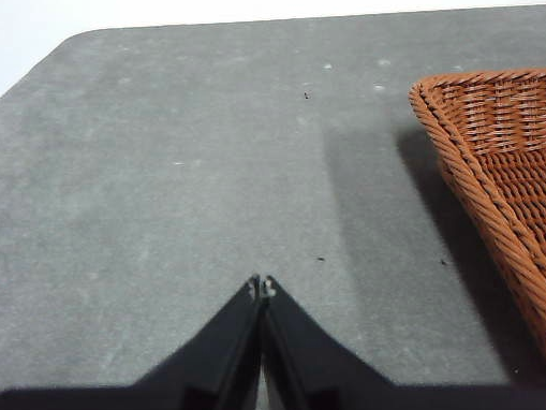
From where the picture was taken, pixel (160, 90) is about 52.8cm away.
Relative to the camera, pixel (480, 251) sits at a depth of 30.1cm.
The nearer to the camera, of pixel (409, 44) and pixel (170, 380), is pixel (170, 380).
